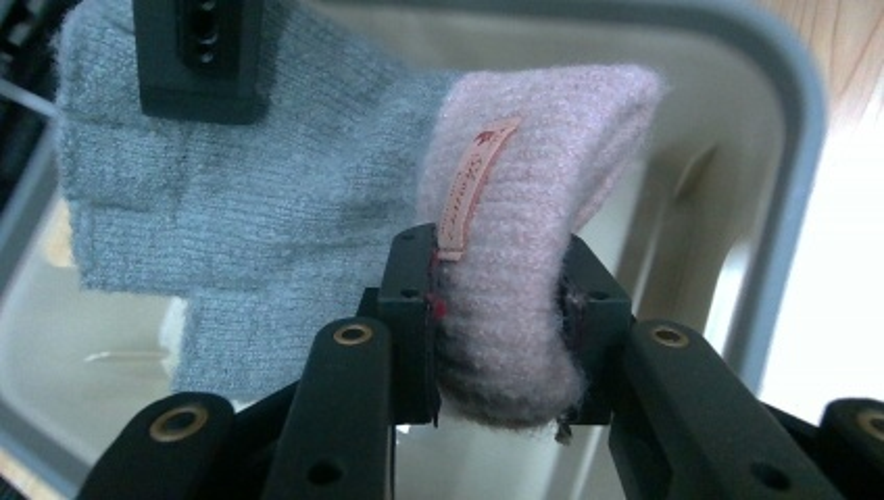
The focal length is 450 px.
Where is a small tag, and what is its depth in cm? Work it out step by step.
Position in the image: (480, 155)
Opposite edges: (440, 258), (498, 121)
Span in pixels = √((498 - 440)² + (258 - 121)²) = 149 px
Real span ≈ 3.2 cm
Distance from the camera = focal length · real span / span in pixels = 450 · 3.2 / 149 = 9.7 cm
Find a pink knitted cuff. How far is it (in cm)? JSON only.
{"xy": [511, 378], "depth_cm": 8.1}
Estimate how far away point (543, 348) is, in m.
0.080
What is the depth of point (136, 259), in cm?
11.2
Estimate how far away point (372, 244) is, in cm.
12.4
